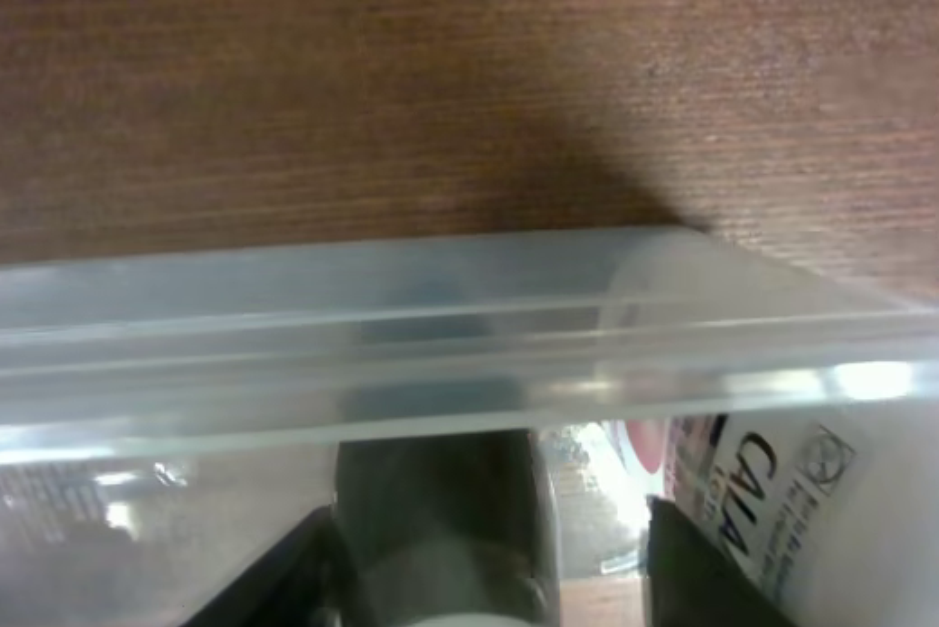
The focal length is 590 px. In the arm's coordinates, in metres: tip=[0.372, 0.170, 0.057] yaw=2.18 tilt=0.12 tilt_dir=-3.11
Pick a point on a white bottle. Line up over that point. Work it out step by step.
White bottle: at (873, 503)
Going straight down, the gripper lands at: (453, 373)
Gap right in the image: about 0.042 m
Gap up in the image: about 0.025 m (as if seen from straight overhead; perspective puts the point's pixel below the landing spot)
Image right, in the arm's axes = (cos(yaw), sin(yaw)) = (cos(2.18), sin(2.18)) = (-0.572, 0.820)
Image up, in the arm's axes = (-sin(yaw), cos(yaw)) = (-0.820, -0.572)
Move = gap right * image right + gap up * image up = 0.042 * (-0.572, 0.820) + 0.025 * (-0.820, -0.572) = (-0.045, 0.020) m
New position = tip + move = (0.372, 0.170) + (-0.045, 0.020) = (0.327, 0.190) m
Distance to move = sqrt((-0.045)^2 + 0.020^2) = 0.049 m
Lined up before moving (within 0.02 m)? 0.049 >= 0.02, so no
